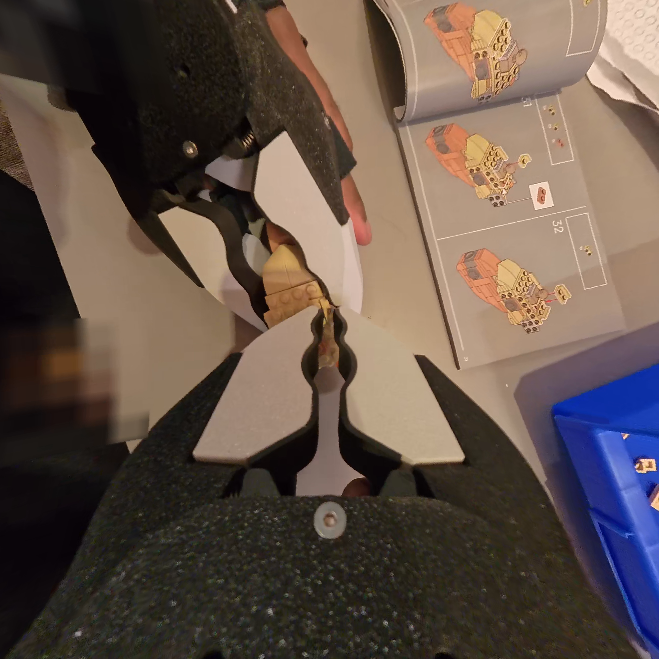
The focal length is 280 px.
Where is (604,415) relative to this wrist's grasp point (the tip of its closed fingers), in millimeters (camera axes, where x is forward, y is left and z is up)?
(12, -156, -58)

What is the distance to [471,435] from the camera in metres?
0.07

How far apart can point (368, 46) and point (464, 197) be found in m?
0.14

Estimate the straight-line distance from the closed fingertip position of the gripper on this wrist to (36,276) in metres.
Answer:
0.24

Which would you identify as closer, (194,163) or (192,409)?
(192,409)

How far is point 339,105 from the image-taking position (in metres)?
0.20

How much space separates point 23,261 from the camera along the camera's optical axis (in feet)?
0.68

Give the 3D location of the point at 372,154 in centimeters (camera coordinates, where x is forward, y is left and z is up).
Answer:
(20.5, -3.2, 12.9)

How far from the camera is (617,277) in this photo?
0.20 m

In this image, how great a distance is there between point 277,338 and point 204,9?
0.10 meters

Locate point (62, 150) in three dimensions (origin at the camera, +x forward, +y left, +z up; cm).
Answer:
(19.8, 19.1, 12.8)

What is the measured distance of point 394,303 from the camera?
0.20m

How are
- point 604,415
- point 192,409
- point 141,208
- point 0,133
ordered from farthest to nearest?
point 0,133
point 604,415
point 141,208
point 192,409

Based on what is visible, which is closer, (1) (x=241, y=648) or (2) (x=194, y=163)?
(1) (x=241, y=648)

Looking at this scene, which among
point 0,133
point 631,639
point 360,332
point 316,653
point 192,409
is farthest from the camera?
point 0,133

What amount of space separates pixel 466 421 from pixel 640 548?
0.574 feet

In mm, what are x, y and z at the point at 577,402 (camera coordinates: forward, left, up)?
(188, -168, -49)

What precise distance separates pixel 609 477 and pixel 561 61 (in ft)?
0.83

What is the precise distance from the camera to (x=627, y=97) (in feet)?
0.67

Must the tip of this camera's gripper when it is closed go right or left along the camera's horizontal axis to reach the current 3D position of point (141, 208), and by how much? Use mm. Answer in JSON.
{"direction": "left", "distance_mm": 88}

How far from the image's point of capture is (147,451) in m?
0.06

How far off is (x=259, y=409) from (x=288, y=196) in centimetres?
8.7

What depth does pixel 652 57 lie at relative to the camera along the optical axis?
0.19 m

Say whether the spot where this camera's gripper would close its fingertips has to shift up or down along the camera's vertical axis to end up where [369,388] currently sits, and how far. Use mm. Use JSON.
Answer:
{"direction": "down", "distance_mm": 27}

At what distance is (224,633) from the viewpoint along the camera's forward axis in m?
0.04

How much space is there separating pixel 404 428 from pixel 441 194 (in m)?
0.19

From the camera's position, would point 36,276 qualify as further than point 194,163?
Yes
